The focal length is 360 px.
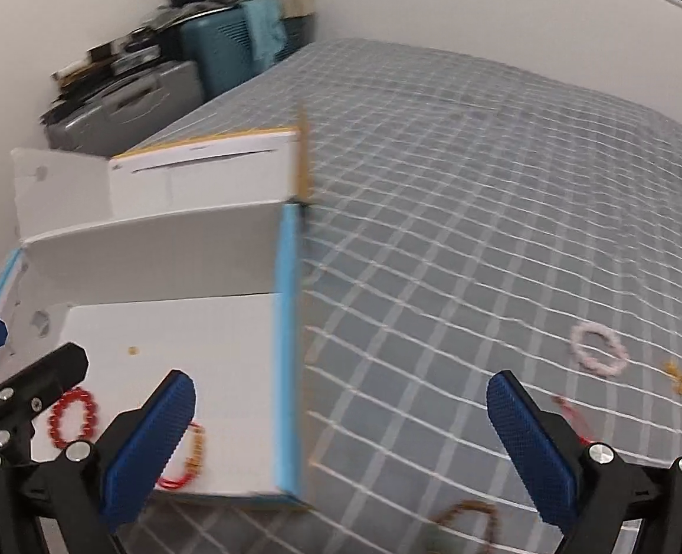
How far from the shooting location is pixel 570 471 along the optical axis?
0.06m

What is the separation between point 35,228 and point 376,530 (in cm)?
48.4

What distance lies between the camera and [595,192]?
53.0 centimetres

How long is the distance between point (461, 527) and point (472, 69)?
3.439ft

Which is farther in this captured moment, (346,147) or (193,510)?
(346,147)

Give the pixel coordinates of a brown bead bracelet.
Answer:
[462, 537]

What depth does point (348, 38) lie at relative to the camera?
3.538 ft

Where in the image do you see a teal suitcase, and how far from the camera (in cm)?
[223, 49], 89.1 cm

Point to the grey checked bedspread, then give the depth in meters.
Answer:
(512, 185), 0.544 meters

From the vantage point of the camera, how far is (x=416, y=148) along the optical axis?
0.64 metres

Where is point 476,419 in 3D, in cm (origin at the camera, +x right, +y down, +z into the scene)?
(11.6, 12.2, 28.1)

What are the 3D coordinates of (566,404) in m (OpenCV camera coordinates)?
(0.209, 0.119, 0.276)

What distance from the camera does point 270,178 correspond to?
517 mm

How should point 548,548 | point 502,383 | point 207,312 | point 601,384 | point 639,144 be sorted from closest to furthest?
1. point 502,383
2. point 548,548
3. point 601,384
4. point 207,312
5. point 639,144

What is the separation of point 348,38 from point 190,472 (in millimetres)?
1306

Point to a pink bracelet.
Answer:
[598, 348]

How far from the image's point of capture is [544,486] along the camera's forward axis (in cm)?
6.9

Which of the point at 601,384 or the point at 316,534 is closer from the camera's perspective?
the point at 316,534

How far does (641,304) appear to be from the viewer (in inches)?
13.88

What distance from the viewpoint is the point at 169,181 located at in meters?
0.51

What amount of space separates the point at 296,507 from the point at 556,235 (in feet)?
1.54

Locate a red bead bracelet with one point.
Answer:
(73, 415)
